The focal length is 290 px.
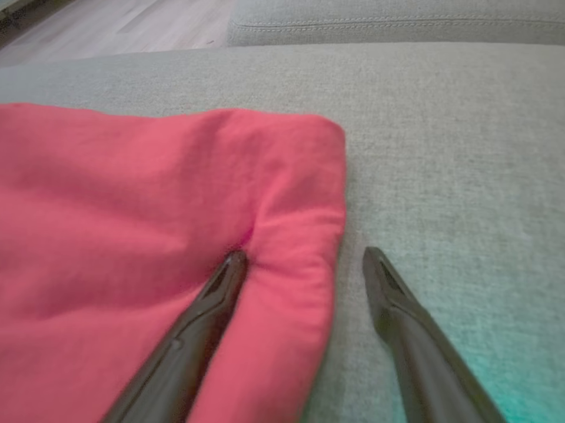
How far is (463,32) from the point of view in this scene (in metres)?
0.314

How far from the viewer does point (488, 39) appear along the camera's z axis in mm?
308

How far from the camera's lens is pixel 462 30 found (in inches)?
12.34

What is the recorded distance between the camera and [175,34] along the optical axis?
1270 mm

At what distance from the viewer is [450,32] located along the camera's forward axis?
1.039ft

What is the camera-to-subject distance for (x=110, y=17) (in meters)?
1.582

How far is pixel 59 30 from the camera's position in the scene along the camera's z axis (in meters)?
1.603

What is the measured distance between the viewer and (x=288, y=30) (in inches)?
14.51

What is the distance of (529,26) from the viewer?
11.52 inches

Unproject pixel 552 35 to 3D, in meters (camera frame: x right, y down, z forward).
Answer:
(0.282, -0.186, 0.289)

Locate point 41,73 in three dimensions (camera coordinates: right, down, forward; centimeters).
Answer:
(-22.3, -12.8, 28.3)
